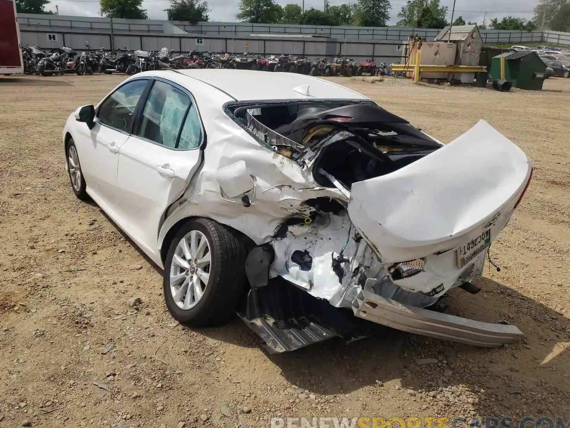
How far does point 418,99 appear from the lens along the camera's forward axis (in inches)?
688

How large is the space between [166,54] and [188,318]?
2814 cm

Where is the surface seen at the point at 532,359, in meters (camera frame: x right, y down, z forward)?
(1.59, 0.93, 3.19)

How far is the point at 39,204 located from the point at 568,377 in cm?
531

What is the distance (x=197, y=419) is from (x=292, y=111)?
2278 millimetres

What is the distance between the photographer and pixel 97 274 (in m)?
4.10

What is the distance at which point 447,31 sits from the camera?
25.3 meters

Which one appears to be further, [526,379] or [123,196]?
[123,196]

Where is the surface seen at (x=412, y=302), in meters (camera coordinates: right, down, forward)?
(0.75, 0.52, 2.93)

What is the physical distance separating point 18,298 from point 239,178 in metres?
2.00

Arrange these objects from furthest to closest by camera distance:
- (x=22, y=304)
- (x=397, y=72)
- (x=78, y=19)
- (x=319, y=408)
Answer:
(x=78, y=19) → (x=397, y=72) → (x=22, y=304) → (x=319, y=408)

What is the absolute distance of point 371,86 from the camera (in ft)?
75.4

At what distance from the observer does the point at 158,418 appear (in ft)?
8.60

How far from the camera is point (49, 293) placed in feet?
12.3

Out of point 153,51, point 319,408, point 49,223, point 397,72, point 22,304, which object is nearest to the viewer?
point 319,408

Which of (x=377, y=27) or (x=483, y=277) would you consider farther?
(x=377, y=27)

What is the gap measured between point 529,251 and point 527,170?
89.8 inches

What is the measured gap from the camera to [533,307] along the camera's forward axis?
152 inches

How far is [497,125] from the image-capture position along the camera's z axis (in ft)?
40.9

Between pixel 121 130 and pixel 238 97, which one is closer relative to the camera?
pixel 238 97

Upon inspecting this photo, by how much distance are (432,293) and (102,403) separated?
1917 mm

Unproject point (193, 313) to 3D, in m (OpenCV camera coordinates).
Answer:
(-0.60, 0.65, 3.27)

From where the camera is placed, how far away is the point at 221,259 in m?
3.10
